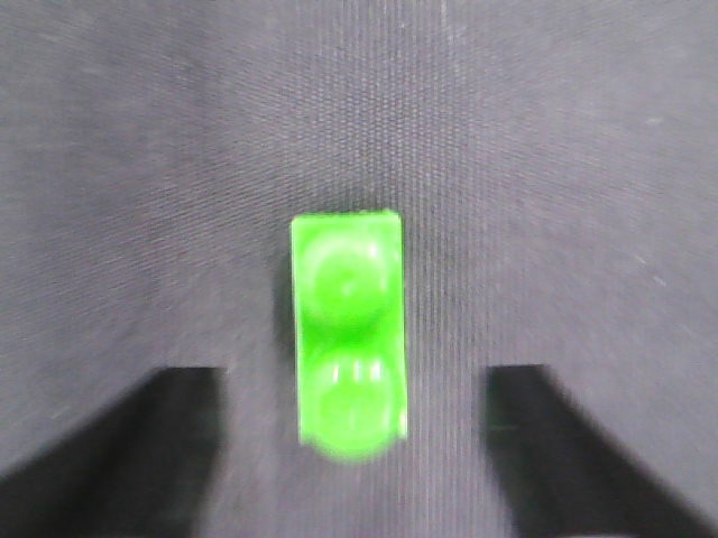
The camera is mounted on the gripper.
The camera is 17.7cm above the table.
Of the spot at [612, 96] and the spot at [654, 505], the spot at [612, 96] is lower.
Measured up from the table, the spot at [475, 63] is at 0.0cm.
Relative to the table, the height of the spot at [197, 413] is 8.7cm.
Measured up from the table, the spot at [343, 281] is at 3.8cm.
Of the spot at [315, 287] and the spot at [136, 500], the spot at [136, 500] is higher.
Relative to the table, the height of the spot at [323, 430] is 4.1cm.
